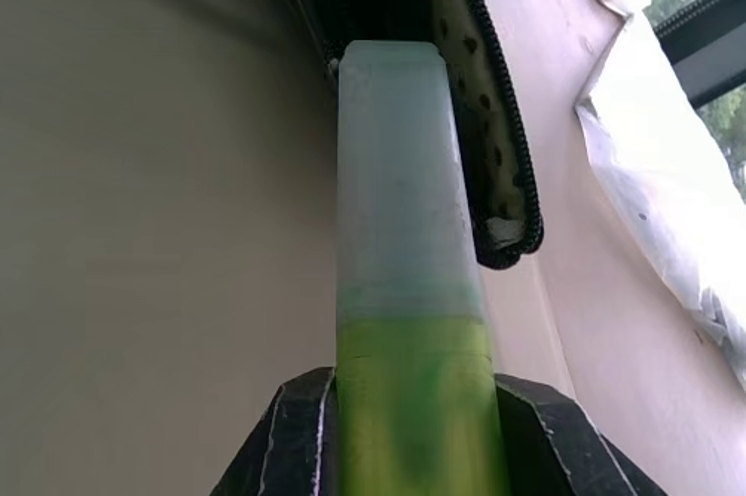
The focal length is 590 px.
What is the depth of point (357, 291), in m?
0.098
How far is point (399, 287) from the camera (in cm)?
9.7
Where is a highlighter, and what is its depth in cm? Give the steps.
Position in the image: (409, 279)
Edge pixels: (337, 298), (482, 294)
Span in pixels = √((482 − 337)² + (298 − 294)²) = 145 px
Actual span ≈ 2.4 cm
Depth = focal length × actual span / span in pixels = 590 × 2.4 / 145 = 9.8 cm
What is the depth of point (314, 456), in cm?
6.8
